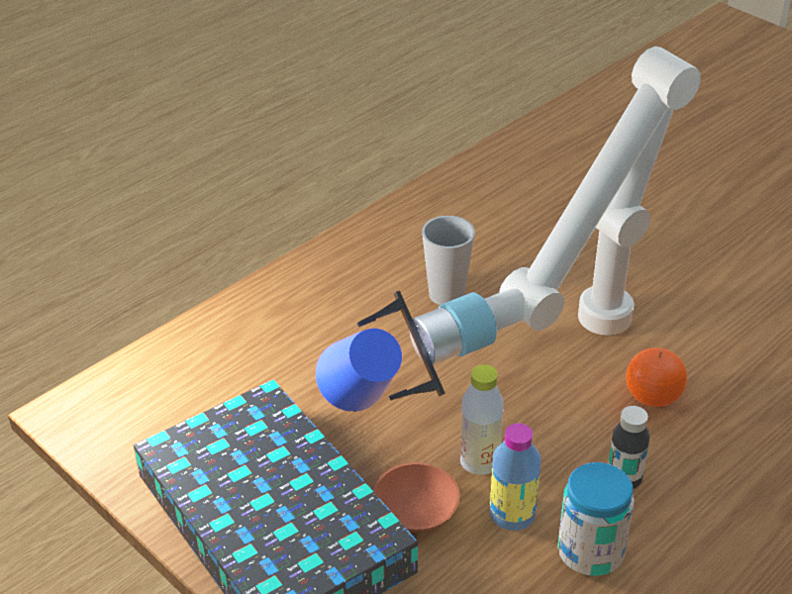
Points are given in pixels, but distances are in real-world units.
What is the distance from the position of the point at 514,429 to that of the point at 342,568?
0.241 m

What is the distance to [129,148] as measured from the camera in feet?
10.956

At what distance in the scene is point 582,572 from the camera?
1426mm

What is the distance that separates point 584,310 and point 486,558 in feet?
1.365

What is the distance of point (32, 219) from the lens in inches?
122.49

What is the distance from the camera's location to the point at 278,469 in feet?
4.855

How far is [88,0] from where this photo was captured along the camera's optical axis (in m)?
3.949

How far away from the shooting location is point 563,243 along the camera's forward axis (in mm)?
1554

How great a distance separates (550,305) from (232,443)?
41.6 centimetres

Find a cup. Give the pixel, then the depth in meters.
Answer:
[358,369], 1.440 meters

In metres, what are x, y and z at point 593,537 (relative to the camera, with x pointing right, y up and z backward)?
(0.212, -0.257, -1.383)

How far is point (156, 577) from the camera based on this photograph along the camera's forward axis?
230.5 centimetres

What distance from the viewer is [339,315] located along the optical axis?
5.796 feet

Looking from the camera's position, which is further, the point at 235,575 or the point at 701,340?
the point at 701,340

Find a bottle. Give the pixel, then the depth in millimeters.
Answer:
(515,479), 1424 millimeters

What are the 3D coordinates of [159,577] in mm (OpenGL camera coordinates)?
(-422, -502, -2305)

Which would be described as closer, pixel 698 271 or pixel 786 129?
pixel 698 271

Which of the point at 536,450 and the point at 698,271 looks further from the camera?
the point at 698,271

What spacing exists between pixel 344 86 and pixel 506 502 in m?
2.273
